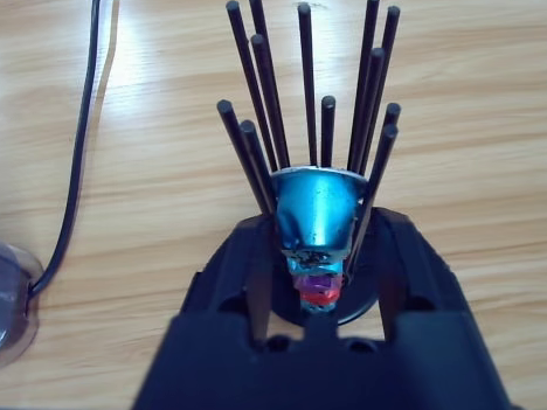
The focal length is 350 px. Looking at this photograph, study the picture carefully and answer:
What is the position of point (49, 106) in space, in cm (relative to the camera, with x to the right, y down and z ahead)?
(-21.0, -9.2, 36.4)

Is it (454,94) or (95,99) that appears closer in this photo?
(454,94)

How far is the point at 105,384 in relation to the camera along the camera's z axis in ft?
0.833

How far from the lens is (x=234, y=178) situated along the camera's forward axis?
0.310 meters

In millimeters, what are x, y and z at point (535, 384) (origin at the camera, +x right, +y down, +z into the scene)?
(185, 127, 214)

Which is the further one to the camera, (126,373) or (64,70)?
(64,70)

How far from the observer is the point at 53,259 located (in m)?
0.292

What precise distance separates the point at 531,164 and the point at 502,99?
7.0 cm

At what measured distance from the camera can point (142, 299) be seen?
0.276 m

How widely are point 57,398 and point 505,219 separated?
0.365m

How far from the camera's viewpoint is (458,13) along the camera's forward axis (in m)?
0.357

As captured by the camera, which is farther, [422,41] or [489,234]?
[422,41]

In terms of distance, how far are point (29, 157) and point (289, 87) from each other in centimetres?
24.3

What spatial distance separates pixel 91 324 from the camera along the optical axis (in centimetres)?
27.3

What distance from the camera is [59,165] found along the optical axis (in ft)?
1.101

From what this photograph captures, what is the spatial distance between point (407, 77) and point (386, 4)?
10.0 centimetres

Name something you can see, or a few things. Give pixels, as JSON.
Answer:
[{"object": "blue capsule", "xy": [319, 207]}, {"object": "black rod rack", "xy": [310, 88]}, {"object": "black cable", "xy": [85, 106]}]

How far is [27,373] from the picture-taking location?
10.40 inches
